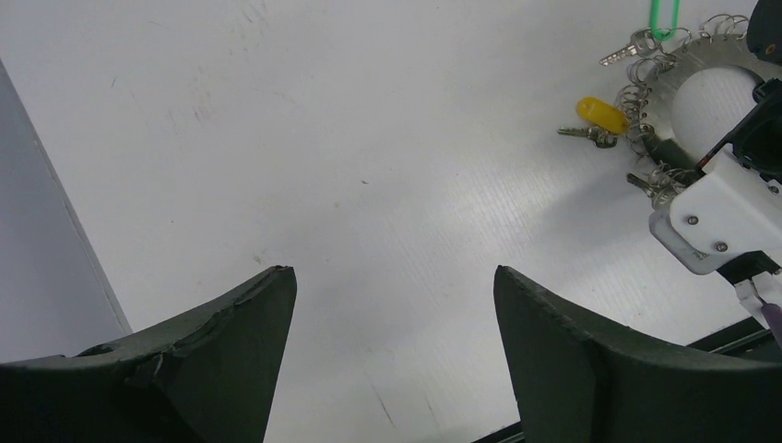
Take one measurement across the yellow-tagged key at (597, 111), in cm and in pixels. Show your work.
Actual size ≈ 5.0 cm
Edges: (578, 102), (627, 127)
Size in the image = √((627 - 578)² + (127 - 102)²) = 55 px
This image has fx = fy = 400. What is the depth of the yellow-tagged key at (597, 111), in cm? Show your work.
Distance = focal length · actual size / size in the image = 400 · 5.0 / 55 = 36.4 cm
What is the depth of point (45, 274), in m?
0.45
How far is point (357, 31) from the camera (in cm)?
39.6
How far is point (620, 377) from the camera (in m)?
0.06
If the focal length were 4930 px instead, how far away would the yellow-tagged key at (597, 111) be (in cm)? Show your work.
Distance = focal length · actual size / size in the image = 4930 · 5.0 / 55 = 448.2 cm
